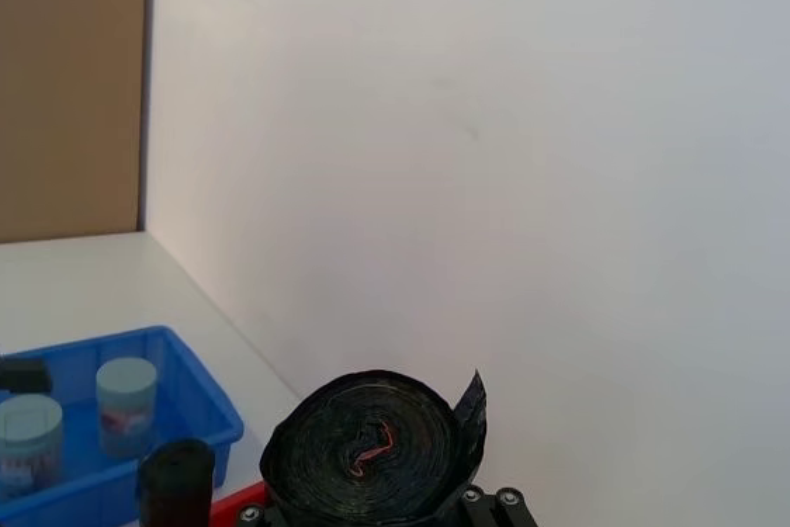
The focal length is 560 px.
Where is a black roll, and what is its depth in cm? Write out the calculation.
Pixel: (370, 467)
Opposite edges: (262, 473), (474, 473)
Span in pixels = 474 - 262 = 212 px
Actual span: about 4.6 cm
Distance from the camera = focal length * actual span / span in pixels = 560 * 4.6 / 212 = 12.2 cm
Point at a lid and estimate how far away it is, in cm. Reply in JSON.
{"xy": [26, 419], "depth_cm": 41.7}
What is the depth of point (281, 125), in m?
0.57
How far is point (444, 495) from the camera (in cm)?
11.6
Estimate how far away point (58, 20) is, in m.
0.70
